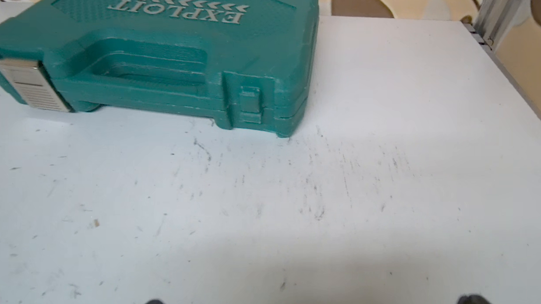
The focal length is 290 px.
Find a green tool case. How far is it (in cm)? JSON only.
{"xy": [155, 36], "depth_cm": 24.1}
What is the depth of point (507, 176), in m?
0.246
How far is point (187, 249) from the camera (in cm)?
18.5
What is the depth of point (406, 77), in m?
0.328
